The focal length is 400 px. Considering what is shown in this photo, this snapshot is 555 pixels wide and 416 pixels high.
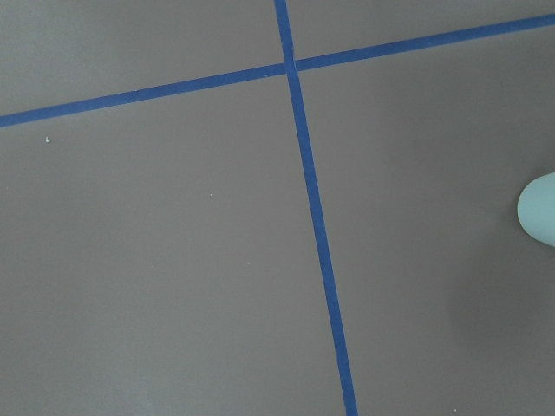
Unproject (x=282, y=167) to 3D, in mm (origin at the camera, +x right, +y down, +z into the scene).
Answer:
(4, -37, 352)

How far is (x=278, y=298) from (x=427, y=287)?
130mm

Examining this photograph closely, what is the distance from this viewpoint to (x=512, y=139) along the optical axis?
1.129 ft

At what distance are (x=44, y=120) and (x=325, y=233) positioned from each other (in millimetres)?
269

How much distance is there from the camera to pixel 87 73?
35.6cm

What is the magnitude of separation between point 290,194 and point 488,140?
17.6 centimetres

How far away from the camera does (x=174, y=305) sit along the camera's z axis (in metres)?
0.357

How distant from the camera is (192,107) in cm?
35.3

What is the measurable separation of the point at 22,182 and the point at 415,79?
358 millimetres

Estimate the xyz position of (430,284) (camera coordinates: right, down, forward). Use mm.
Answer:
(133, 65, 349)

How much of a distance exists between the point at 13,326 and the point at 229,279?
201 mm

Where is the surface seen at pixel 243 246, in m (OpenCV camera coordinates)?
(-0.030, 0.032, 0.354)

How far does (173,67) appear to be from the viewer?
353 mm

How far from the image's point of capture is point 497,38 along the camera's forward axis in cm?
34.4

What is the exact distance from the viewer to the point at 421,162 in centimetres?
34.8

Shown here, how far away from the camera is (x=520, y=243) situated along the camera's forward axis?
1.131 ft

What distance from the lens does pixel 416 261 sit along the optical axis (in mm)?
349

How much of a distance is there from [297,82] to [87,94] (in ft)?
0.610
